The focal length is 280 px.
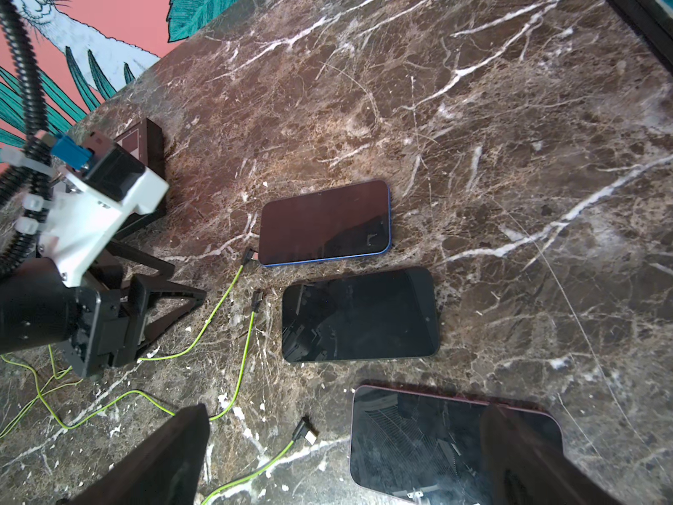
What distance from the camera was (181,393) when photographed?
0.313 meters

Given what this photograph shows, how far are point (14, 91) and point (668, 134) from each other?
2.949 feet

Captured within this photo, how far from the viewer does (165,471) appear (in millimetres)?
72

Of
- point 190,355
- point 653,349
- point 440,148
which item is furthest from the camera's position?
point 190,355

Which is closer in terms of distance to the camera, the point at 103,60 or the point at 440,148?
the point at 440,148

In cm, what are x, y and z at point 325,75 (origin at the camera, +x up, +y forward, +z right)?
(20.1, 35.0, -1.3)

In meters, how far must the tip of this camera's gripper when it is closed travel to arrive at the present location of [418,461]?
0.163

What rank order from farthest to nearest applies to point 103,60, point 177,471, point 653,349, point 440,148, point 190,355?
point 103,60 > point 190,355 > point 440,148 > point 653,349 > point 177,471

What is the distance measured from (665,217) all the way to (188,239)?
0.457 metres

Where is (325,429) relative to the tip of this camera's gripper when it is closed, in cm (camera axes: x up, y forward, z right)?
(-9.3, 15.4, -1.2)

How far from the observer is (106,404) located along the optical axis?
0.349m

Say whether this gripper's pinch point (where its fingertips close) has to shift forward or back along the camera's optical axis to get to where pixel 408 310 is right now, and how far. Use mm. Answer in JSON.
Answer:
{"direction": "forward", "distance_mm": 144}

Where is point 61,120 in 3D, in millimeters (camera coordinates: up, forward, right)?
(245, 579, -549)

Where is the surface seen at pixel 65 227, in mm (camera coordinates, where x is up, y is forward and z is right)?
(16, 193, -182)

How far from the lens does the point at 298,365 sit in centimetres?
27.2

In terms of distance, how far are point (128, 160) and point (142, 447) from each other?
0.600 ft

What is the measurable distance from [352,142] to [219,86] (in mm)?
244

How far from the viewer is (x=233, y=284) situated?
32.2 cm

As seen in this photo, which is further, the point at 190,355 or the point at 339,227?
the point at 190,355

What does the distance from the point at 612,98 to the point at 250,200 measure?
13.95 inches

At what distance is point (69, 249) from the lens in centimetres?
19.2

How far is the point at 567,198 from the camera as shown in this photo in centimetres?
22.3

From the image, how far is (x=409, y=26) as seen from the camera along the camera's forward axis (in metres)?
0.322

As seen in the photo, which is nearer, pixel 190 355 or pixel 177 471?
pixel 177 471

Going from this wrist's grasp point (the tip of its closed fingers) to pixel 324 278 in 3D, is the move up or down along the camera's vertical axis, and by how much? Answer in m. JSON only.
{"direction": "up", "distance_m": 0.028}

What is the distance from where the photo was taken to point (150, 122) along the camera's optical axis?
1.397 feet

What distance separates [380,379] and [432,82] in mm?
278
